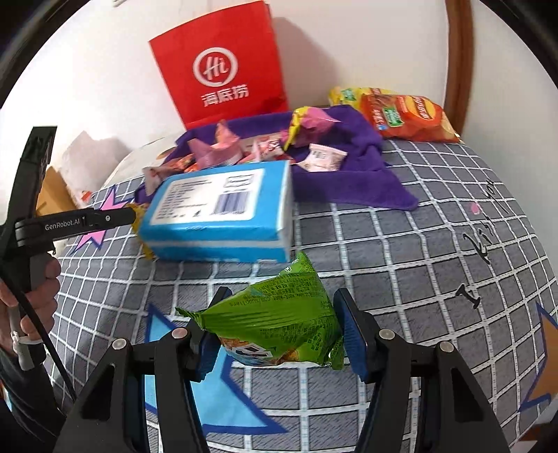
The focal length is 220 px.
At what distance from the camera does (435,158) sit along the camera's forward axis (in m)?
0.27

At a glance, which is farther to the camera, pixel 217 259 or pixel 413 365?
pixel 217 259

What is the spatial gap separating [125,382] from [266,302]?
0.06 metres

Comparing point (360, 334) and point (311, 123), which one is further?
point (311, 123)

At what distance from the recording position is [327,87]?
419 mm

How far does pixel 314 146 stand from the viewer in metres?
0.29

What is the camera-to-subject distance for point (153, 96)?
40.0 centimetres

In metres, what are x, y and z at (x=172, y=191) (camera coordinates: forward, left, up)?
(0.207, 0.120, 0.050)

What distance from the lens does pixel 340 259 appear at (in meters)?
0.19

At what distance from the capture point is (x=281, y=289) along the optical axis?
0.285ft

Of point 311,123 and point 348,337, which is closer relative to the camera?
point 348,337

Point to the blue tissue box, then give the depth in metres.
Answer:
[220, 213], 0.173 metres

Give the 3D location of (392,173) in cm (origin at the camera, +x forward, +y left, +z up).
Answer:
(20.6, -12.0, 7.0)

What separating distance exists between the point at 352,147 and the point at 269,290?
0.28 metres

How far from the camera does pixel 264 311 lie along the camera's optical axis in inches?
3.10

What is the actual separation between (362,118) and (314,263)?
10.24 inches

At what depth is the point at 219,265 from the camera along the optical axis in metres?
0.21

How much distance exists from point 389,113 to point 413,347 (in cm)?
36.6
